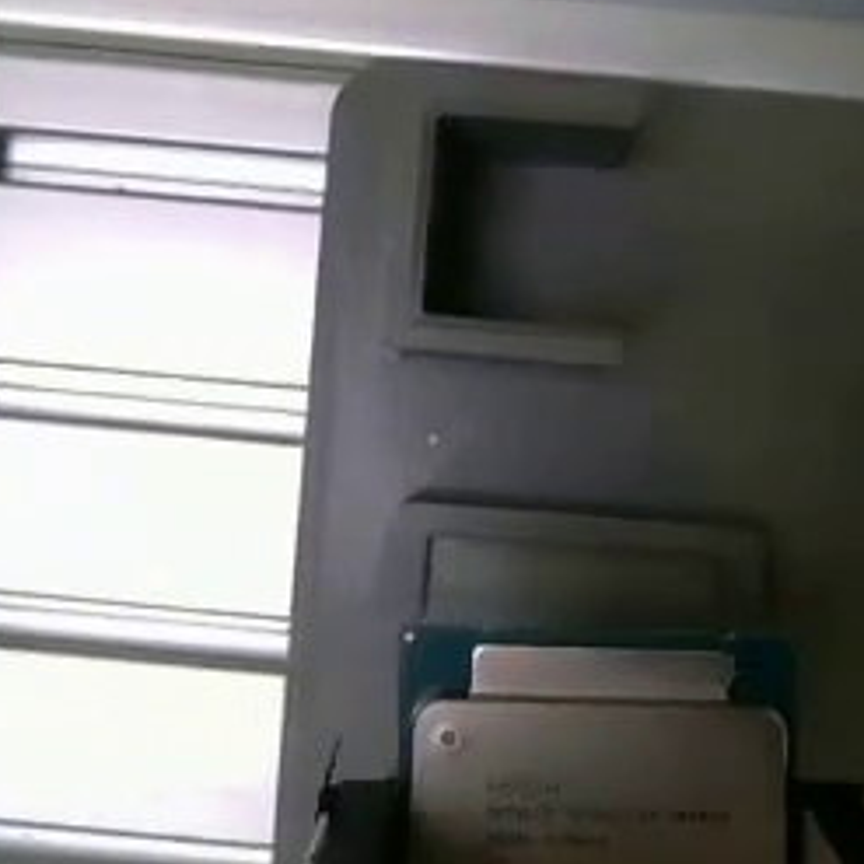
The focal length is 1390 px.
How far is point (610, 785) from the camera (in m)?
0.155
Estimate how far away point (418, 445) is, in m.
0.228
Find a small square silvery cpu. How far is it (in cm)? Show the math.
Location: (596, 813)
Edge pixels: (407, 857), (785, 863)
Size in pixels = √((785 - 407)² + (863 - 857)²) = 378 px
True size ≈ 4.2 cm
Depth = focal length × true size / size in pixels = 1390 × 4.2 / 378 = 15.4 cm
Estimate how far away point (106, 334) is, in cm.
23.6
